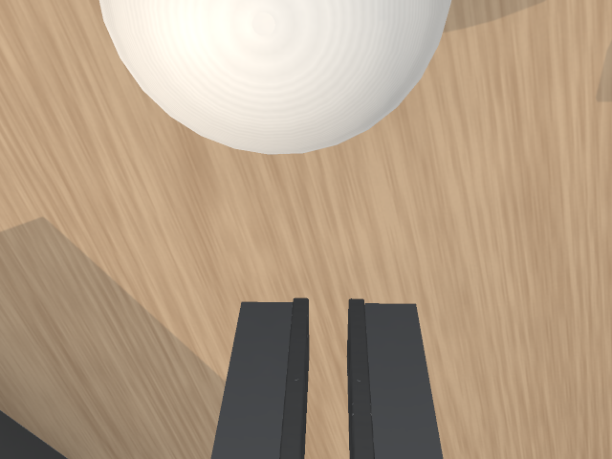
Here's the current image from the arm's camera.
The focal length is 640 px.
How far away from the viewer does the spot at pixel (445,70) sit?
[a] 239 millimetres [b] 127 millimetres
[b] 127 millimetres
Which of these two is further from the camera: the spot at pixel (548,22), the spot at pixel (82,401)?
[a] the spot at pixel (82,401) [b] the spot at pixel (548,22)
[a] the spot at pixel (82,401)
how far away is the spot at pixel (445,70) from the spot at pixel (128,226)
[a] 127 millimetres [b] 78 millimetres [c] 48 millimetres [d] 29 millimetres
[b] 78 millimetres
